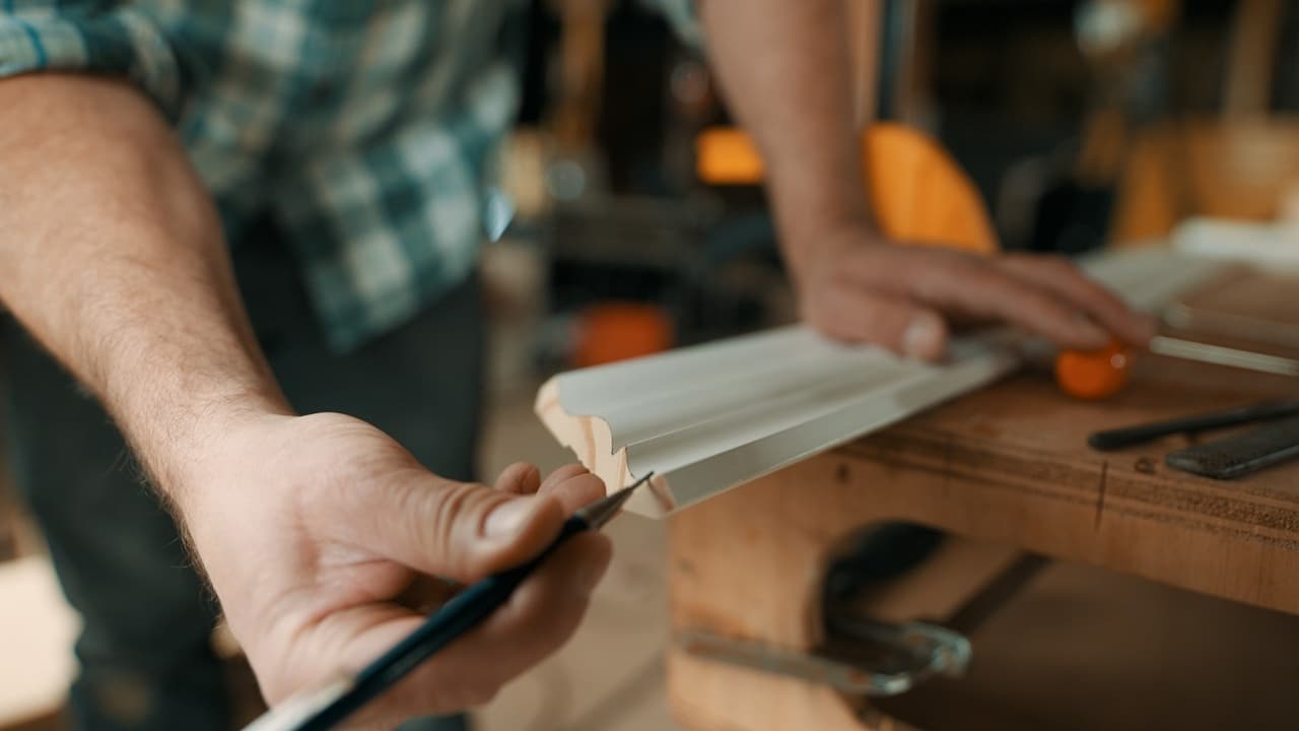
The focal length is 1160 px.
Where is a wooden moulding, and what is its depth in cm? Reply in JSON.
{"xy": [780, 396], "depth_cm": 56.4}
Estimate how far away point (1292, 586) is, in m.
0.481
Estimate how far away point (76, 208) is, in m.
0.504
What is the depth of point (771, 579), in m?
0.622
